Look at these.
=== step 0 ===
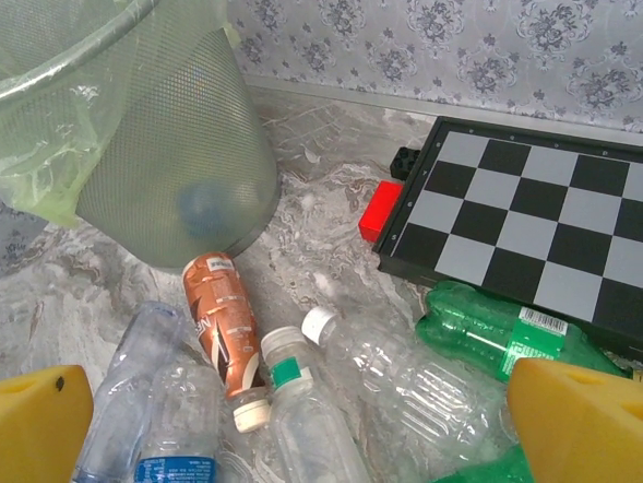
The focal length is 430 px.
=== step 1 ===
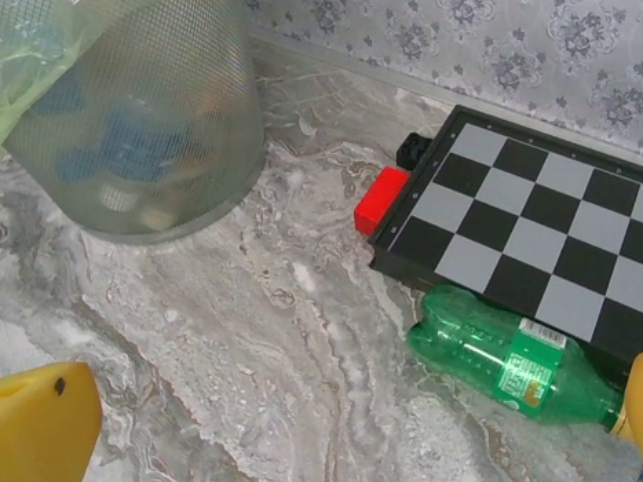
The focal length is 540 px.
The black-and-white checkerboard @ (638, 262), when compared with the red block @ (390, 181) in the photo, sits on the right.
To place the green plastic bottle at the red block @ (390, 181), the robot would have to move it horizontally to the left in the image.
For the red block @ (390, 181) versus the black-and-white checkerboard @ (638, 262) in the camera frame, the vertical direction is up.
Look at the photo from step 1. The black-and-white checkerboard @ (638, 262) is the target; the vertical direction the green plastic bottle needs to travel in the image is up.
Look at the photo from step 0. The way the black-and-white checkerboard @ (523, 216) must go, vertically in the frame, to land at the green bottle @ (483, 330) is down.
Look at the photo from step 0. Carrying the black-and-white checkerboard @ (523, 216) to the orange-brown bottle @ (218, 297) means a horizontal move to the left in the frame.
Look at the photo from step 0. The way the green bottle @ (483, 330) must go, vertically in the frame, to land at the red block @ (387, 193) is up.
